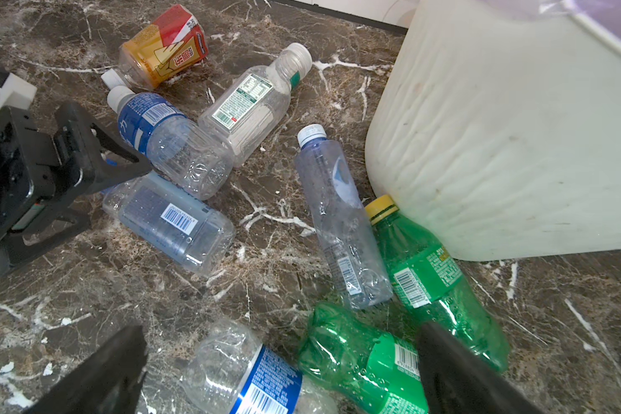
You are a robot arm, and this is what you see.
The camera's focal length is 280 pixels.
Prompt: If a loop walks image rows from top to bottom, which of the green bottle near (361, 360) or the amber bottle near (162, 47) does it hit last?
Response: the green bottle

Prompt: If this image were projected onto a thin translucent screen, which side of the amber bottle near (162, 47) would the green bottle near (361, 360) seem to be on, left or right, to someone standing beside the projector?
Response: right

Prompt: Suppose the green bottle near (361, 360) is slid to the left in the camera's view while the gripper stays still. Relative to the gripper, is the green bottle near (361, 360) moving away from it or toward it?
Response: toward it

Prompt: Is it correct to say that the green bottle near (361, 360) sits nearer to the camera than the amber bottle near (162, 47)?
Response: yes

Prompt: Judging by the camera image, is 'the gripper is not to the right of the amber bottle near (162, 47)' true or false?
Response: false

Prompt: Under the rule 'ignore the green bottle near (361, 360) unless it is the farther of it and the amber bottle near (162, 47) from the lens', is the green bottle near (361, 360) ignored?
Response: yes

